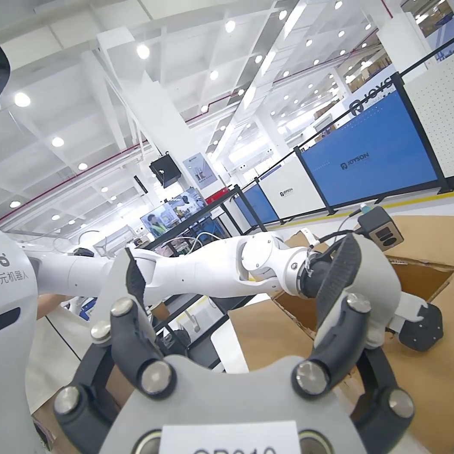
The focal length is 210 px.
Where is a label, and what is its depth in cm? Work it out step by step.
Position in the image: (277, 437)
Opposite edges: (161, 437), (298, 437)
Size in the image = 298 - 161 = 137 px
Physical size ≈ 3.5 cm
Depth = focal length * physical size / size in the image = 210 * 3.5 / 137 = 5.4 cm
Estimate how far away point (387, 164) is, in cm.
229.0
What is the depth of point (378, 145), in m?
2.243
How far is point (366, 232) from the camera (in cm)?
27.4
